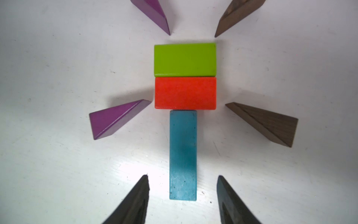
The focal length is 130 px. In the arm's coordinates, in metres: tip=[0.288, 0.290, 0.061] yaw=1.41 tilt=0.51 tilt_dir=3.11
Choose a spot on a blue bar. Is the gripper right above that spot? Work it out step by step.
Blue bar: pixel (183, 145)
Spot straight below the gripper: (183, 163)
Error right in the image ≈ 0.000 m
Error up in the image ≈ 0.018 m
Image right, in the arm's axes = (cos(yaw), sin(yaw)) = (cos(1.41), sin(1.41)) = (0.160, 0.987)
Image up, in the arm's axes = (-sin(yaw), cos(yaw)) = (-0.987, 0.160)
Move = error right × image right + error up × image up = 0.000 × (0.160, 0.987) + 0.018 × (-0.987, 0.160) = (-0.018, 0.003) m
New position = tip + move = (0.288, 0.290) + (-0.018, 0.003) = (0.270, 0.293) m
Distance to move = √((-0.018)² + 0.003²) = 0.018 m
Lined up (within 0.02 m)? 0.018 < 0.02, so yes
